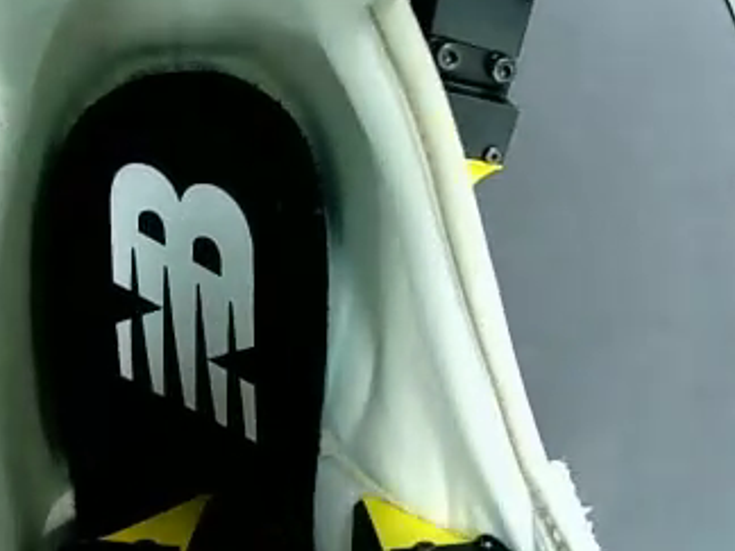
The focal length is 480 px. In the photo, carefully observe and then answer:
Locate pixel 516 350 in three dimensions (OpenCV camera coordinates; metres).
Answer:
(0.049, 0.023, 0.148)

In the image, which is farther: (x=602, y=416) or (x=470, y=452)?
(x=602, y=416)

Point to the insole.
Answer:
(187,311)

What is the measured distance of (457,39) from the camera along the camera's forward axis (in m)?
0.081

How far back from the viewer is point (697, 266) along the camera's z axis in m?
0.168

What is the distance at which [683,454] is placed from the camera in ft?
0.550

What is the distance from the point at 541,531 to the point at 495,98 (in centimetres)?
7.8

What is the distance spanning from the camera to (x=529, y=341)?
149 mm

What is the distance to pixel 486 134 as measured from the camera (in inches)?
3.49

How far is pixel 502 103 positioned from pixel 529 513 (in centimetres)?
7.4

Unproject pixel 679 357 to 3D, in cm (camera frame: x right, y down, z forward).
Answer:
(13.1, 2.9, 16.5)

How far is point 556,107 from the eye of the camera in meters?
0.153

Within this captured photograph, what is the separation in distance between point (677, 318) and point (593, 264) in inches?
2.06

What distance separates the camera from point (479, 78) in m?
0.086

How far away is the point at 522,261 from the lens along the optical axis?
149mm

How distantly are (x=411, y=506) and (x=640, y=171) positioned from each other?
15.0 centimetres

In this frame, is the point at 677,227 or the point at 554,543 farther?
the point at 677,227
